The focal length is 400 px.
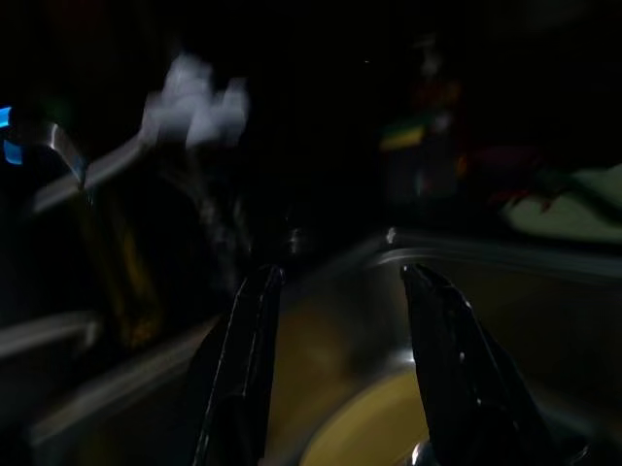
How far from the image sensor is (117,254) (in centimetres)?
38.8

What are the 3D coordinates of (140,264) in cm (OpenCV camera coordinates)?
(-17.7, 3.3, 40.2)

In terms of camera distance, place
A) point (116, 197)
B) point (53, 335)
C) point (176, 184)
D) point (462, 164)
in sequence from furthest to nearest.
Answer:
point (462, 164), point (176, 184), point (116, 197), point (53, 335)

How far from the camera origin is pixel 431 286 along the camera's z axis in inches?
3.61

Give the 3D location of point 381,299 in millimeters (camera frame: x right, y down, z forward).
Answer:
(90, 89, 522)

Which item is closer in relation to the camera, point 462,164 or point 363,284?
point 363,284

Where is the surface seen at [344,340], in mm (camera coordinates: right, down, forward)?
(39, 135, 493)

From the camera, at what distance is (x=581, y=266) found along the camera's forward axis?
0.42 meters

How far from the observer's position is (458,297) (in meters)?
0.09

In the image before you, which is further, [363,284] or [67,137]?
[363,284]

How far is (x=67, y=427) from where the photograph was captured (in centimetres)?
32.4

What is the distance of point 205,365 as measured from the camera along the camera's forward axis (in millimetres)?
70

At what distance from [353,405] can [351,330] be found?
0.307 ft

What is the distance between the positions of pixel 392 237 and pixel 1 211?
457 mm

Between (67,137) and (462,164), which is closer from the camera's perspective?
(67,137)

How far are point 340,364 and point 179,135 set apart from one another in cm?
33.3

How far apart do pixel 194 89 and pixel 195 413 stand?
28.9 centimetres

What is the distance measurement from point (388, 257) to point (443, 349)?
1.545 ft

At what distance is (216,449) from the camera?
61 mm

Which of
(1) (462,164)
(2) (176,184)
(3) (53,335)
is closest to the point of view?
(3) (53,335)

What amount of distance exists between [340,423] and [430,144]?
0.45m

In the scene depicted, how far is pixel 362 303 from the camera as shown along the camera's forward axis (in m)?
0.51

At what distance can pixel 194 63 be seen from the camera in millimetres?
309
